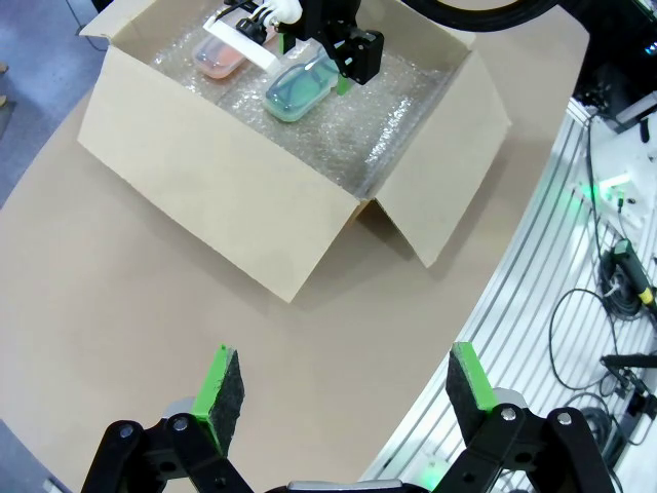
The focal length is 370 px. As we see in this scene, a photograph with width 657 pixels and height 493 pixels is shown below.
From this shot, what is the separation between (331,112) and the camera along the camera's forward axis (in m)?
0.442

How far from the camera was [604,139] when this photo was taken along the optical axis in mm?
676

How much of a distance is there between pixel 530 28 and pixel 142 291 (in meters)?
0.767

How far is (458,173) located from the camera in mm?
387

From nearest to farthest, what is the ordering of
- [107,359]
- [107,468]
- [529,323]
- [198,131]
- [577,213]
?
[107,468], [198,131], [107,359], [529,323], [577,213]

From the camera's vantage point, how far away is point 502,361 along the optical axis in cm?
57.2

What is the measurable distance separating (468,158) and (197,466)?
15.92 inches

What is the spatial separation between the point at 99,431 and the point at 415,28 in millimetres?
637

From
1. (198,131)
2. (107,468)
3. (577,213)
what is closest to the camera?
(107,468)

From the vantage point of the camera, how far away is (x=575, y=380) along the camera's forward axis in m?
0.584

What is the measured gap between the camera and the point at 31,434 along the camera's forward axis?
332 millimetres

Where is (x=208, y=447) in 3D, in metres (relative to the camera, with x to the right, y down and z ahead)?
(-0.031, 0.050, 0.084)

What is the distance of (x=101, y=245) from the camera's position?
38.8cm

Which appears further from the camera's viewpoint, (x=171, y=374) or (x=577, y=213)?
(x=577, y=213)

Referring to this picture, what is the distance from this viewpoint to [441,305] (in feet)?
1.399

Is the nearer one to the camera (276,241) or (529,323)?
(276,241)

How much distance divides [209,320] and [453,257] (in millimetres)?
295

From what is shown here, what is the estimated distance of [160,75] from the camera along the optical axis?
33.1 centimetres

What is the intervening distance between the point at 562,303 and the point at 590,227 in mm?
189

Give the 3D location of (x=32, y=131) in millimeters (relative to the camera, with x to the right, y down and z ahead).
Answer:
(-1387, -563, 1283)

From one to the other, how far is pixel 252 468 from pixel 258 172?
0.323m

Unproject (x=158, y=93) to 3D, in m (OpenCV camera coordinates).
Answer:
(-0.177, -0.165, 0.336)

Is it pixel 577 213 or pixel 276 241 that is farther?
pixel 577 213
